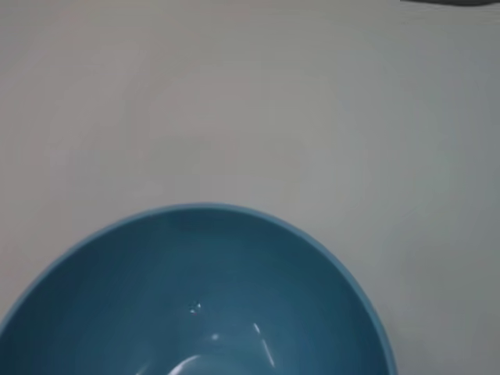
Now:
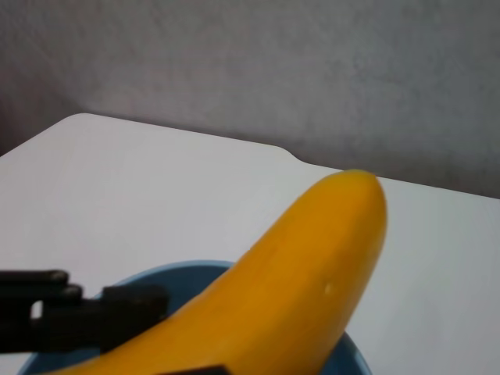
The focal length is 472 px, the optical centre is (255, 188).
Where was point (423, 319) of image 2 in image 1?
[247, 129]
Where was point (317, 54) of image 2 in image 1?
out of view
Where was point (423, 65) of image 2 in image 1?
out of view
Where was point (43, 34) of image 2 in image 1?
out of view
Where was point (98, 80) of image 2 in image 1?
out of view
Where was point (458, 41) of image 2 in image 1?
out of view
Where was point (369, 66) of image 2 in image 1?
out of view
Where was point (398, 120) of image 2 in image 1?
out of view
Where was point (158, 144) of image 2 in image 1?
out of view
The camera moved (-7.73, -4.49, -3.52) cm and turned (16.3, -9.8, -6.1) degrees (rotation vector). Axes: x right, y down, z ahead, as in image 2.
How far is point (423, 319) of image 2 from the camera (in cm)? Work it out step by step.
In image 1: (247, 129)
Lens distortion: small
Without the rotation = (247, 129) rotated by (-16.3, 9.8, 6.1) degrees = (328, 268)
Shift in x = 328 − 423 = -95 px
Pixels from centre = 328 − 255 = 73 px
Depth = (focal length × move right − pixels from centre × move ahead) / shift = (472 × (-7.73) − 73 × (-3.52)) / (-95) = (-3648.56 − (-256.96)) / (-95) = -3391.6 / (-95) = 35.7 cm
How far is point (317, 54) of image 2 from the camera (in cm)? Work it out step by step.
In image 1: out of view, so can't triangulate
Depth by eye ≈ 52.2 cm
